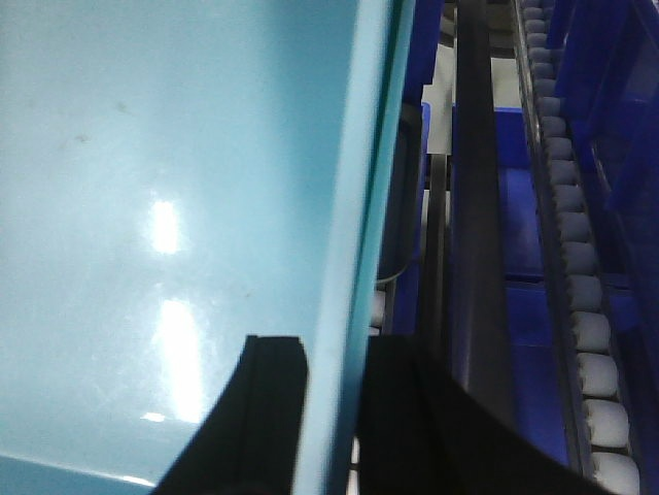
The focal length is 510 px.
Q1. How far from the surface at (541, 460) is the white rollers seen at (578, 299)?
A) 38.0 cm
B) 18.4 cm
C) 8.9 cm
A1. A)

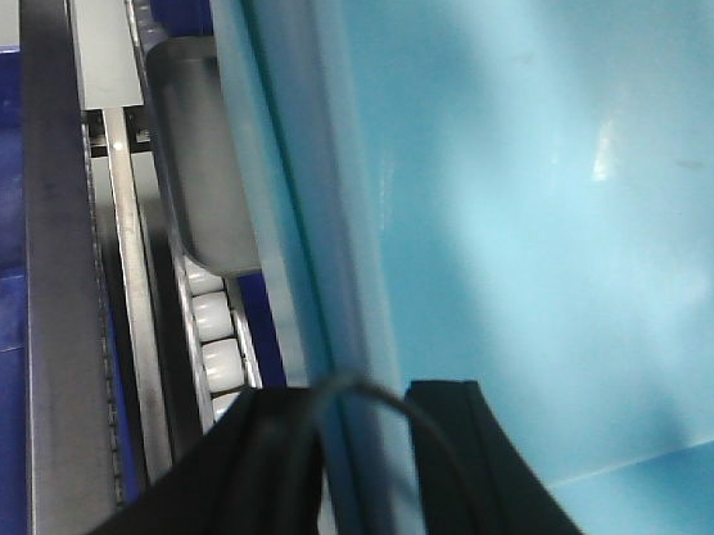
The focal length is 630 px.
Q2. How far from the pale blue bin seen at (569, 220) is the surface at (380, 357)?
A) 50.4 cm
B) 25.7 cm
C) 98.9 cm
D) 13.1 cm
A2. D)

